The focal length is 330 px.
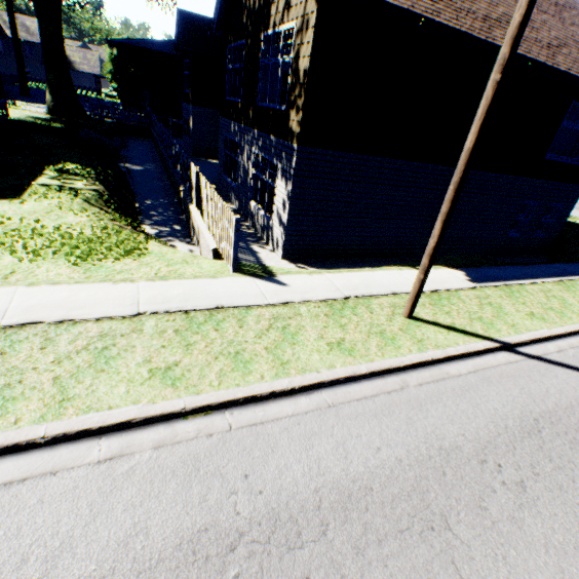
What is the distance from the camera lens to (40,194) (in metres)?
10.2

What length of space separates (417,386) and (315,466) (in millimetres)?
2238

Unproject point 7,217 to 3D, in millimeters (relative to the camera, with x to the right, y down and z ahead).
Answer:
(-6693, -1706, 8120)

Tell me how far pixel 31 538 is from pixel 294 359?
3.28m

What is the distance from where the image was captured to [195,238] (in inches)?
436

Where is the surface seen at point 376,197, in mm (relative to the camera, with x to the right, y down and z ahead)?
(2982, -3132, 11312)

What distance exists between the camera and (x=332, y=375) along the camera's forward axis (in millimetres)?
4724

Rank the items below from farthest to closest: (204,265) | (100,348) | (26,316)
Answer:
(204,265)
(26,316)
(100,348)

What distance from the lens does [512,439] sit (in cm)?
424

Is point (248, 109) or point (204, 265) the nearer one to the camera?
point (204, 265)

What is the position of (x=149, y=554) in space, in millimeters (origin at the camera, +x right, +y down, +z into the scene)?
(-1152, 2187, 2648)

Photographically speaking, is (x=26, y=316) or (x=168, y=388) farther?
(x=26, y=316)

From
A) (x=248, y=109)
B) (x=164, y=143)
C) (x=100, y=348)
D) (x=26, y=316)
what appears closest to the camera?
(x=100, y=348)

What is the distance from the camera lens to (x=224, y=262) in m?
8.15

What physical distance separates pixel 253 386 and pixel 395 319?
134 inches

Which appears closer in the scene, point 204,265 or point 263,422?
point 263,422

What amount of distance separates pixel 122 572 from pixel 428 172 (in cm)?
1272

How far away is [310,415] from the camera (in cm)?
417

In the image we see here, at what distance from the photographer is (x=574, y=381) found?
5627 millimetres

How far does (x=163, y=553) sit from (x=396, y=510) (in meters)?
2.20

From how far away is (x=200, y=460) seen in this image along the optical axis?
343 centimetres

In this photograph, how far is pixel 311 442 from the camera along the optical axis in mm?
3799

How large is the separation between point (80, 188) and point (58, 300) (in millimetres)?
7745
